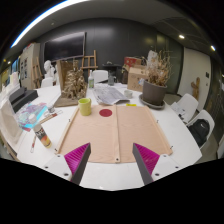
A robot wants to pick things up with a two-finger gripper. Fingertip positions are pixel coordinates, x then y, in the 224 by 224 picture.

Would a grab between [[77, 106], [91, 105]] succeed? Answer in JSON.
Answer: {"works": true}

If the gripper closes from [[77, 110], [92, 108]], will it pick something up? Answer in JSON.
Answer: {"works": false, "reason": "misses"}

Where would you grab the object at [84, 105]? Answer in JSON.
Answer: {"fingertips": [[78, 106], [91, 104]]}

